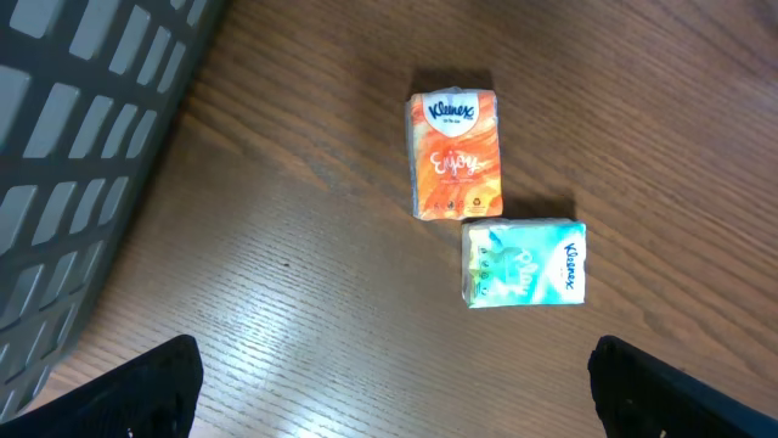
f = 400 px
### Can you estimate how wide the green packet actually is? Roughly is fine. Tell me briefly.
Looks like 2 inches.

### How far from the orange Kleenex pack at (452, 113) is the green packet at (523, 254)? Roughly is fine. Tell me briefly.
Approximately 4 inches.

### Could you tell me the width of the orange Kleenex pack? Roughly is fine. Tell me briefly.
Roughly 2 inches.

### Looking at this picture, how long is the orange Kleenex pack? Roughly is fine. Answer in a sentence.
It comes to about 3 inches.

